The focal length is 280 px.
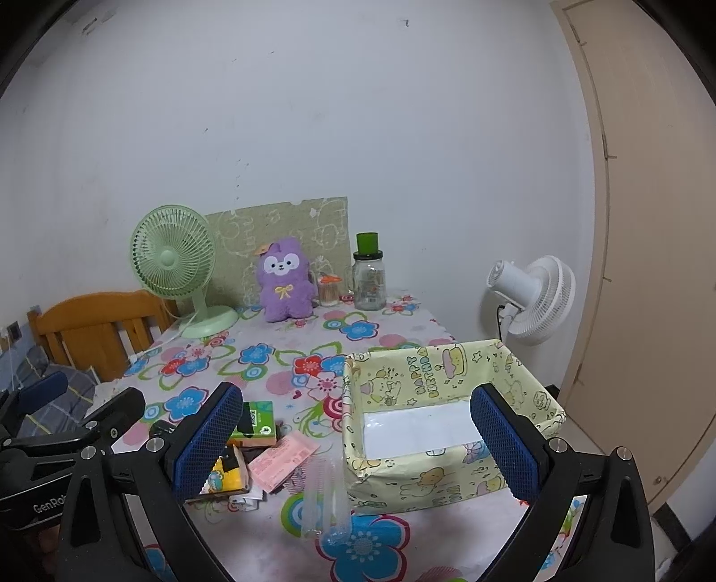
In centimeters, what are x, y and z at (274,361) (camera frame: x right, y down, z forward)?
(-15.0, 10.1, 48.6)

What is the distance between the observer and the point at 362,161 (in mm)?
683

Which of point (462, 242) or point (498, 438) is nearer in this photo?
point (498, 438)

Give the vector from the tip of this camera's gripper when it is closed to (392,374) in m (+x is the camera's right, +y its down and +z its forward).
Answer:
(0.042, 0.042, 0.184)

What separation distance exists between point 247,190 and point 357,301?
1.406 feet

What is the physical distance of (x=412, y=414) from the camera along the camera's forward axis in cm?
32.6

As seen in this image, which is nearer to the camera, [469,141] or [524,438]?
[524,438]

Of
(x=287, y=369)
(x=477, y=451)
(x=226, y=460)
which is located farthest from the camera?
(x=287, y=369)

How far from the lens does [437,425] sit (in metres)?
0.31

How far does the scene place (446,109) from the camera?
25.45 inches

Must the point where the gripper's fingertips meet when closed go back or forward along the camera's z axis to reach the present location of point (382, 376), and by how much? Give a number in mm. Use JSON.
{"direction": "forward", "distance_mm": 184}

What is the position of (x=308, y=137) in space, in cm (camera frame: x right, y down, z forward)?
(-12.8, -45.9, 63.8)

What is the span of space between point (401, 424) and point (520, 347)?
0.93 m

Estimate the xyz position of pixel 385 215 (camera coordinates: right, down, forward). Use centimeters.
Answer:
(8.4, -25.8, 74.5)

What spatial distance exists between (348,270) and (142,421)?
638 millimetres

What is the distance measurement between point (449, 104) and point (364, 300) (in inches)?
25.87

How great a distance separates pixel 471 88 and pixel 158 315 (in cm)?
122.1

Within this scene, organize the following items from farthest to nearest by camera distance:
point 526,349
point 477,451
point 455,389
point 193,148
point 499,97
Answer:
point 526,349, point 499,97, point 193,148, point 455,389, point 477,451

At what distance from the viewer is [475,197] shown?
75.8 cm

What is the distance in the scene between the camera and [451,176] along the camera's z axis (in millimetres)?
726

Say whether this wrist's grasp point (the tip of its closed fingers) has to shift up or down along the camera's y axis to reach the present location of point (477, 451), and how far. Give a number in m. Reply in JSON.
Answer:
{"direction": "down", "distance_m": 0.070}

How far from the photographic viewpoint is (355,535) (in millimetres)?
189

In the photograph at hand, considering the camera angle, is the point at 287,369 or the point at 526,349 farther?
the point at 526,349

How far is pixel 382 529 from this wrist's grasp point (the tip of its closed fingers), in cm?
18.1

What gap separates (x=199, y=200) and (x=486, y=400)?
0.81 metres

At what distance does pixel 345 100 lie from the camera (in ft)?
2.00

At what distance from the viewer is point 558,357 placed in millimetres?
1059
